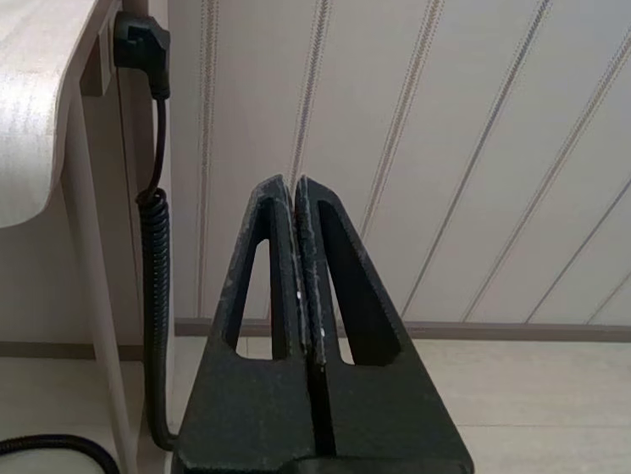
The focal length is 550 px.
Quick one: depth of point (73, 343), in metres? 0.964m
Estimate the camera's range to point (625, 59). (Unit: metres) 0.670m
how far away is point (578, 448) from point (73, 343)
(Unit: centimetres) 92.8cm
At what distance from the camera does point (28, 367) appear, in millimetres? 957mm
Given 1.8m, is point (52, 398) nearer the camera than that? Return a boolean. true
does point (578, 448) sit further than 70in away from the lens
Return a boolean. false
